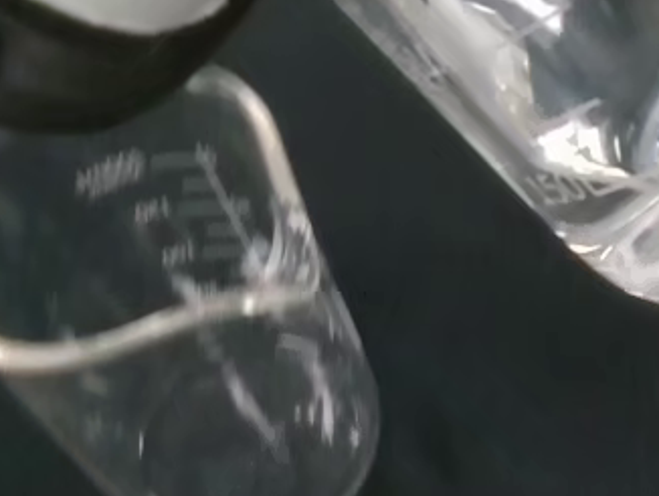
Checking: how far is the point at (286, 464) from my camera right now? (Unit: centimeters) 29.7 cm
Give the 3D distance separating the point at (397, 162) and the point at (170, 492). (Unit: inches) 4.3 in
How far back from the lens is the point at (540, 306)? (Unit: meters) 0.307 m
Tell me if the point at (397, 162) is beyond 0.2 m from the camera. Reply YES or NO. YES
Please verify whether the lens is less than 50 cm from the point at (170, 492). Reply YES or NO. YES
